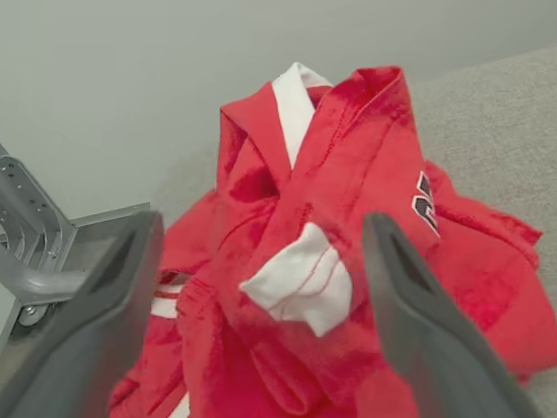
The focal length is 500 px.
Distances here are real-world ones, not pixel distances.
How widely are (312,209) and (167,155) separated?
25.43 inches

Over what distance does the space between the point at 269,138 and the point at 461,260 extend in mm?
100

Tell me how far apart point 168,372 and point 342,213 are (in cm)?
13.7

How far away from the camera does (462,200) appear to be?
0.250m

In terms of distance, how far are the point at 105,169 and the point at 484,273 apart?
707 mm

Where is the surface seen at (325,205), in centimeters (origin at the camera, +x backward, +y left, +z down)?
(-17.8, -1.7, -0.1)

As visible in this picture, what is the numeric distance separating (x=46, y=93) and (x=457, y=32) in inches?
22.97

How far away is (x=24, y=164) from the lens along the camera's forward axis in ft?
2.604

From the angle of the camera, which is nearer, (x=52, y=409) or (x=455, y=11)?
(x=52, y=409)

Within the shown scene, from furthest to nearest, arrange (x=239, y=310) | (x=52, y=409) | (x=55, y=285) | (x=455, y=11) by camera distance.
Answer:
1. (x=55, y=285)
2. (x=455, y=11)
3. (x=239, y=310)
4. (x=52, y=409)

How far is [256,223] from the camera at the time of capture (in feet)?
0.658

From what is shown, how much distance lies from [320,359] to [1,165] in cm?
77.7

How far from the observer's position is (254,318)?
191mm

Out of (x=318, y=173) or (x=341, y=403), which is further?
(x=318, y=173)

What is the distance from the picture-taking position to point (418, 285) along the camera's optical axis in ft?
0.284

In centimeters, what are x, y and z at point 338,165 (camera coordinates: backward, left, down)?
(-20.6, -2.5, -1.8)

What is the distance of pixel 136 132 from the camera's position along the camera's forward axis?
756 mm

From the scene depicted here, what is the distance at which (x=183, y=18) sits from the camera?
63.7cm

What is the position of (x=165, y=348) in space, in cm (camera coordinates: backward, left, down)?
(-25.8, 5.9, 7.3)

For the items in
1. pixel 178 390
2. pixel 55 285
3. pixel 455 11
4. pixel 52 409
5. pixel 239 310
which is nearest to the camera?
pixel 52 409

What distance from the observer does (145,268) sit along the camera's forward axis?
90 mm

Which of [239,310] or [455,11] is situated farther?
[455,11]

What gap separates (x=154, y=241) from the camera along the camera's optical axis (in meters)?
0.096
